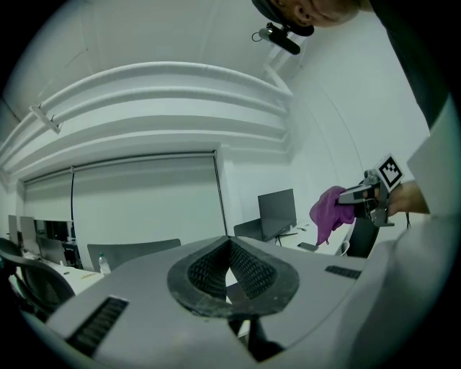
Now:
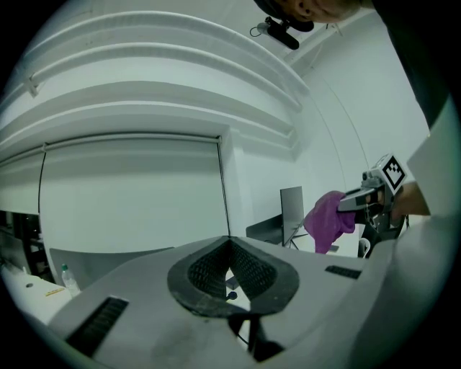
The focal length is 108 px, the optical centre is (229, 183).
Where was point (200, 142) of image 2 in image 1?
[199, 157]
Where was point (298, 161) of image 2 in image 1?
[293, 163]
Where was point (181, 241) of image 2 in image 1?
[187, 237]
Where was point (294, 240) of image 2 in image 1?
[281, 239]
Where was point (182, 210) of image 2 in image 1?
[187, 212]
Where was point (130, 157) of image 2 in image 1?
[146, 175]
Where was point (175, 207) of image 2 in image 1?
[181, 211]
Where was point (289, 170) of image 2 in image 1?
[282, 173]
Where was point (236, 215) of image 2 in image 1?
[229, 216]
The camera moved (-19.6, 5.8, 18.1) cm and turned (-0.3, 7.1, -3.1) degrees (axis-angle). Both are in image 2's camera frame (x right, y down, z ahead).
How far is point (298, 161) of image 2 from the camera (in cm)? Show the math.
Match in image 1: (293, 163)
Lens distortion: too large to triangulate
Estimated depth ≈ 130.5 cm
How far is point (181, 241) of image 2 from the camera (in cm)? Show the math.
Match in image 1: (187, 237)
Lens distortion: too large to triangulate
Estimated depth ≈ 70.2 cm
